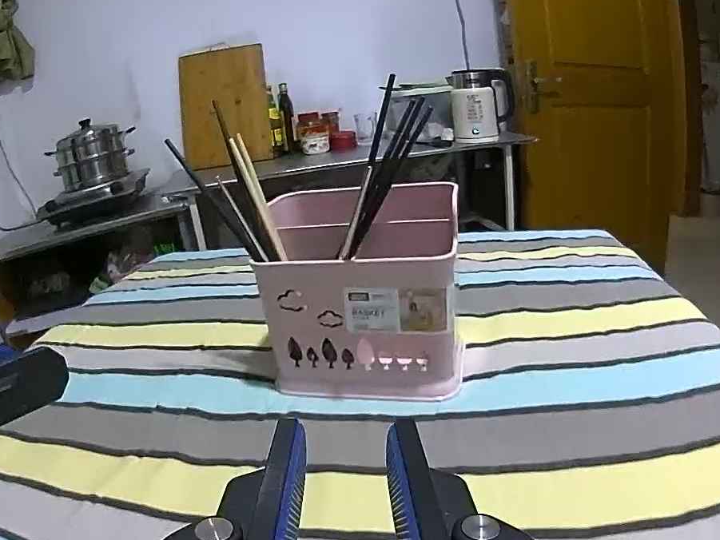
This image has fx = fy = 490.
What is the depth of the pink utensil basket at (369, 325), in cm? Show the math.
Actual span ≈ 13.7 cm
Edges: (261, 297), (454, 290)
Apparent span = √((454 − 261)² + (297 − 290)²) = 193 px
Depth = focal length × actual span ÷ apparent span = 490 × 13.7 ÷ 193 = 34.8 cm
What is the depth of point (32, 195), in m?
1.59
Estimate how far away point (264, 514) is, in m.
0.08
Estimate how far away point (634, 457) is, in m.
0.26
